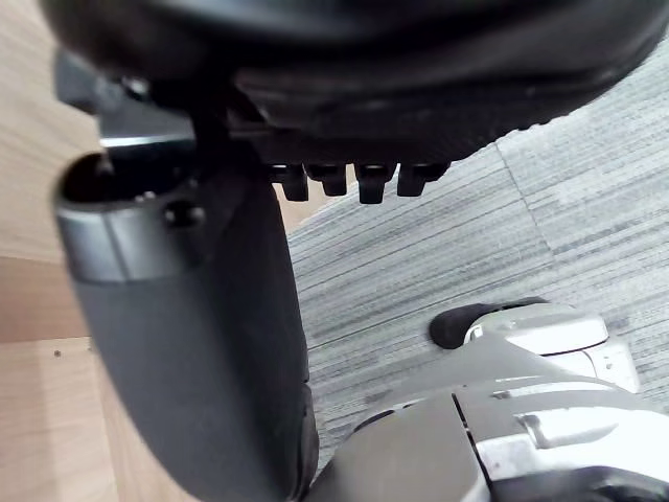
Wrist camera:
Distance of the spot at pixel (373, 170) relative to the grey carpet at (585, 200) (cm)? ~57.1cm
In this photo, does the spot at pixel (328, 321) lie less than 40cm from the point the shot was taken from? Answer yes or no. no
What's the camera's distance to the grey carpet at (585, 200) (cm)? ~52.0cm
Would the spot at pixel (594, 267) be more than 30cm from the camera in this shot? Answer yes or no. yes
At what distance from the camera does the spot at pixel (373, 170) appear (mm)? ~110mm
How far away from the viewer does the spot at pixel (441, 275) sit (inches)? ~22.8in
